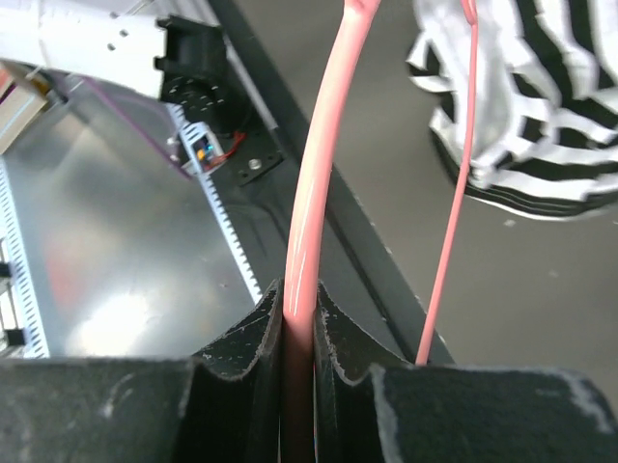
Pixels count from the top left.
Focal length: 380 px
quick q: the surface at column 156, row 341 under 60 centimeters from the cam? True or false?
True.

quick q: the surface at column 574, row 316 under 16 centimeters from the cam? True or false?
False.

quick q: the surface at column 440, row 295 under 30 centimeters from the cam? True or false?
False.

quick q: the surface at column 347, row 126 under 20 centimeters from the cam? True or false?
False.

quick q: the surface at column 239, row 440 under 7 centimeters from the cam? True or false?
True.

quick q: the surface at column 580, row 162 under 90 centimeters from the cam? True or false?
True.

